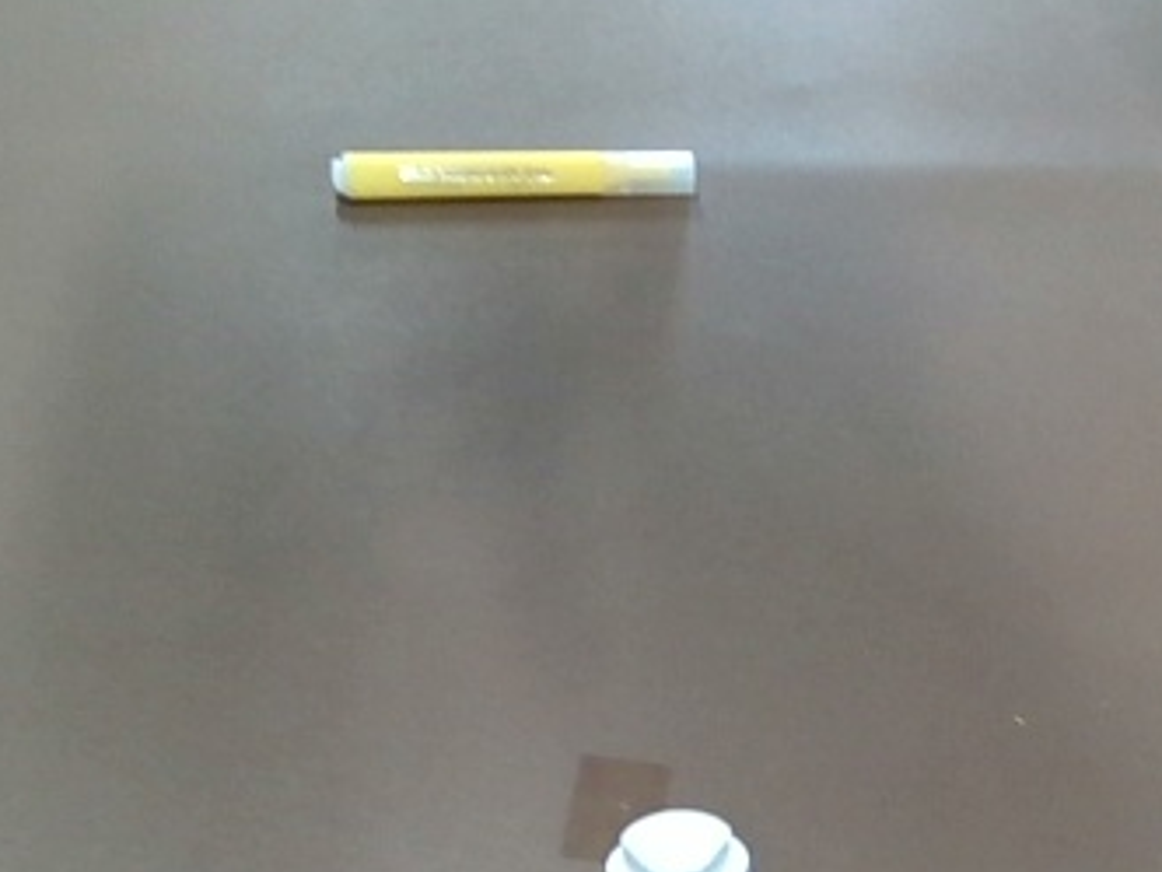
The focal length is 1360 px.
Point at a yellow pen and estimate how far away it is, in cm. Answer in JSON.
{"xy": [516, 173], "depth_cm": 50.6}
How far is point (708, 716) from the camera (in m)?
0.37
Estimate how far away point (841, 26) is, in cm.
62.1
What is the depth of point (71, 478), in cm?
40.2
